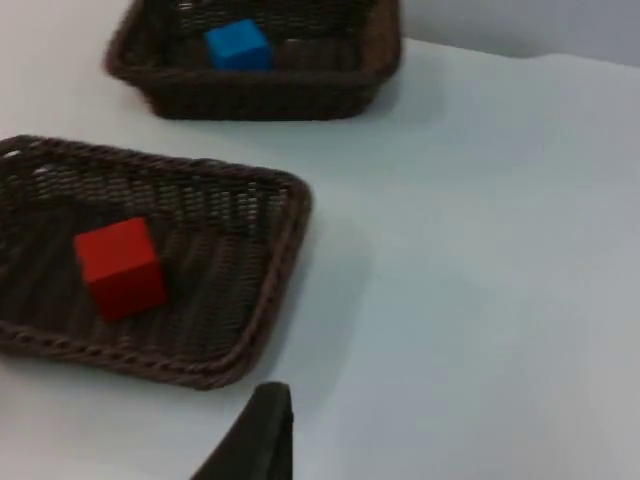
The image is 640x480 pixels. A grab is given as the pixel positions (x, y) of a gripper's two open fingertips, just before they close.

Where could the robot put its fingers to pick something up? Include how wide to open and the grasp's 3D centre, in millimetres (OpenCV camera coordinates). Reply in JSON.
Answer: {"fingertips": [[77, 290], [173, 258]], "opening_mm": 73, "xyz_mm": [-146, 13, 467]}

